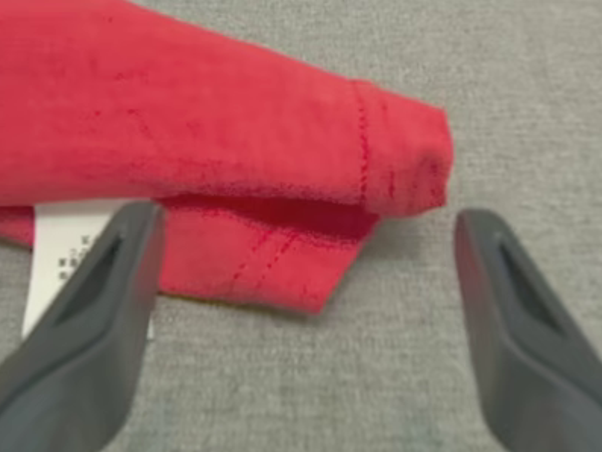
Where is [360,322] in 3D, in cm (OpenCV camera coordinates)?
(1.2, 1.9, 15.0)

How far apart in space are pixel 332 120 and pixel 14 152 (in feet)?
0.215

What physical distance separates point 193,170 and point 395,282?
48 mm

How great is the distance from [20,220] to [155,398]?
0.171ft

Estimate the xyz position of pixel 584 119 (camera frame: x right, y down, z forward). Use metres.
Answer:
(0.075, -0.028, 0.193)

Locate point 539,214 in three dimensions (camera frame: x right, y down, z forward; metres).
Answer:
(0.055, -0.003, 0.170)

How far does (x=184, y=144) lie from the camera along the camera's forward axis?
150 millimetres

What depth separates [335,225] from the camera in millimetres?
154

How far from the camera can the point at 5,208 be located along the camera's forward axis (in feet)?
0.529

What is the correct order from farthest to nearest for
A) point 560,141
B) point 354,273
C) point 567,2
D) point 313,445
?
point 567,2 > point 560,141 > point 354,273 > point 313,445

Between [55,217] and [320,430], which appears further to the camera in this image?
[55,217]

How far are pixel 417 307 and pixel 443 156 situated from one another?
0.031 meters

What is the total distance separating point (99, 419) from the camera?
0.084 meters

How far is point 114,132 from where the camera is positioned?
15.2 centimetres

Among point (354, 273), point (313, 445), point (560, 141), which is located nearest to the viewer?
point (313, 445)

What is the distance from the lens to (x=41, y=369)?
0.257 feet

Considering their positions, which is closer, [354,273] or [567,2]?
[354,273]

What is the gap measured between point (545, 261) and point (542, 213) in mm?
15

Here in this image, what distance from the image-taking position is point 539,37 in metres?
0.220

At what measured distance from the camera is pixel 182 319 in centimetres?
15.1

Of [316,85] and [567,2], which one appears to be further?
[567,2]

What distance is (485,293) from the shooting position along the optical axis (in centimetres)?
9.2

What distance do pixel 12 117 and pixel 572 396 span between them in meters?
0.123
